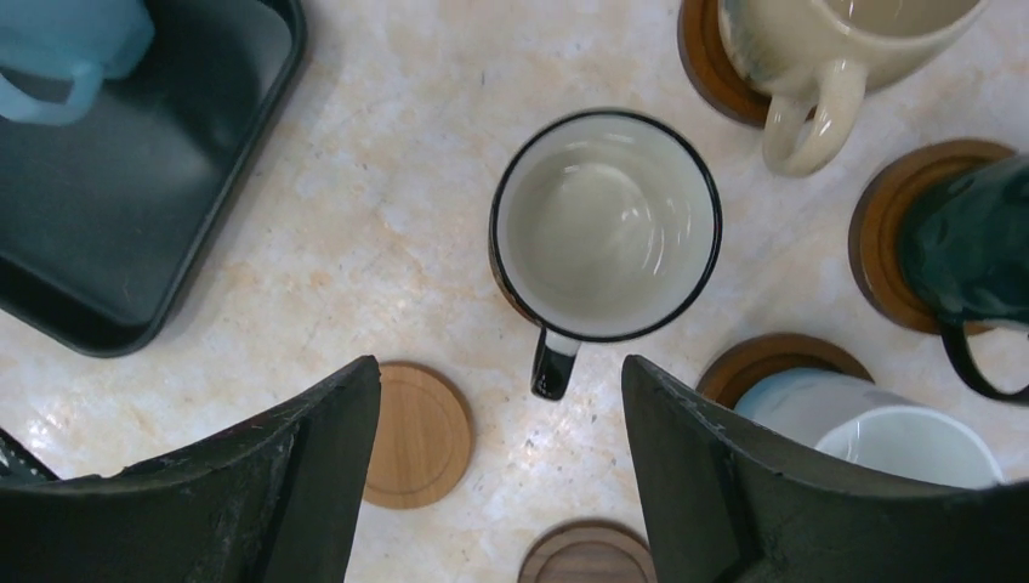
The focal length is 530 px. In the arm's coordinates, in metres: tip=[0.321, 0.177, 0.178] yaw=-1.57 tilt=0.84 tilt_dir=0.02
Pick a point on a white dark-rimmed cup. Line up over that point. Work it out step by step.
White dark-rimmed cup: at (606, 215)
Spot straight below the gripper: (511, 321)
Offset right in the picture: about 0.054 m
Offset up in the picture: about 0.061 m
Picture right, in the arm's axes = (cos(yaw), sin(yaw)) = (cos(-1.57), sin(-1.57)) = (0.001, -1.000)
Picture up, in the arm's axes = (-sin(yaw), cos(yaw)) = (1.000, 0.001)
Move = offset right * picture right + offset up * picture up = 0.054 * (0.001, -1.000) + 0.061 * (1.000, 0.001) = (0.061, -0.054) m
New position = tip + move = (0.321, 0.177) + (0.061, -0.054) = (0.382, 0.123) m
Length of the move = sqrt(0.061^2 + (-0.054)^2) = 0.081 m
Lined up before the move (within 0.02 m)? 0.081 >= 0.02, so no
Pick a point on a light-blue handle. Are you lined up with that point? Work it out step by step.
Light-blue handle: at (27, 109)
Spot straight below the gripper: (511, 321)
Offset right in the picture: about -0.205 m
Offset up in the picture: about 0.096 m
Picture right, in the arm's axes = (cos(yaw), sin(yaw)) = (cos(-1.57), sin(-1.57)) = (0.001, -1.000)
Picture up, in the arm's axes = (-sin(yaw), cos(yaw)) = (1.000, 0.001)
Move = offset right * picture right + offset up * picture up = -0.205 * (0.001, -1.000) + 0.096 * (1.000, 0.001) = (0.096, 0.205) m
New position = tip + move = (0.321, 0.177) + (0.096, 0.205) = (0.417, 0.382) m
Length of the move = sqrt(0.096^2 + 0.205^2) = 0.226 m
Lined up (within 0.02 m)? 0.226 >= 0.02, so no
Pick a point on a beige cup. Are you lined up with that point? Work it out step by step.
Beige cup: at (816, 51)
Spot straight below the gripper: (511, 321)
Offset right in the picture: about 0.125 m
Offset up in the picture: about 0.118 m
Picture right, in the arm's axes = (cos(yaw), sin(yaw)) = (cos(-1.57), sin(-1.57)) = (0.001, -1.000)
Picture up, in the arm's axes = (-sin(yaw), cos(yaw)) = (1.000, 0.001)
Move = offset right * picture right + offset up * picture up = 0.125 * (0.001, -1.000) + 0.118 * (1.000, 0.001) = (0.118, -0.125) m
New position = tip + move = (0.321, 0.177) + (0.118, -0.125) = (0.439, 0.052) m
Length of the move = sqrt(0.118^2 + (-0.125)^2) = 0.172 m
Lined up (within 0.02 m)? 0.172 >= 0.02, so no
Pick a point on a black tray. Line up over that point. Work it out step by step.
Black tray: at (115, 181)
Spot straight below the gripper: (511, 321)
Offset right in the picture: about -0.237 m
Offset up in the picture: about 0.082 m
Picture right, in the arm's axes = (cos(yaw), sin(yaw)) = (cos(-1.57), sin(-1.57)) = (0.001, -1.000)
Picture up, in the arm's axes = (-sin(yaw), cos(yaw)) = (1.000, 0.001)
Move = offset right * picture right + offset up * picture up = -0.237 * (0.001, -1.000) + 0.082 * (1.000, 0.001) = (0.082, 0.237) m
New position = tip + move = (0.321, 0.177) + (0.082, 0.237) = (0.403, 0.414) m
Length of the move = sqrt(0.082^2 + 0.237^2) = 0.251 m
Lined up before the move (within 0.02 m)? 0.251 >= 0.02, so no
